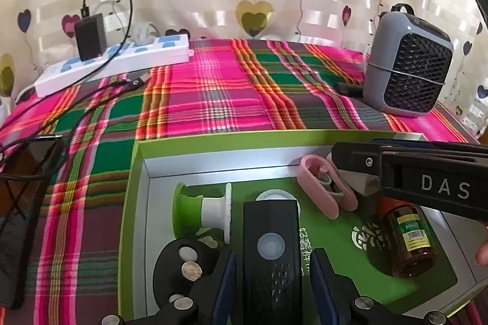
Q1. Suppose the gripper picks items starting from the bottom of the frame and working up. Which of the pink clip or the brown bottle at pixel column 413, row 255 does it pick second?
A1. The pink clip

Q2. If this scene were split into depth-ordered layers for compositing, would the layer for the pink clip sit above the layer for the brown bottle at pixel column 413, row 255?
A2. No

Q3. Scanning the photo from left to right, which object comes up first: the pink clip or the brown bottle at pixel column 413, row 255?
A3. The pink clip

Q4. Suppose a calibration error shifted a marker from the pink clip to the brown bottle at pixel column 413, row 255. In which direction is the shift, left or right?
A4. Right

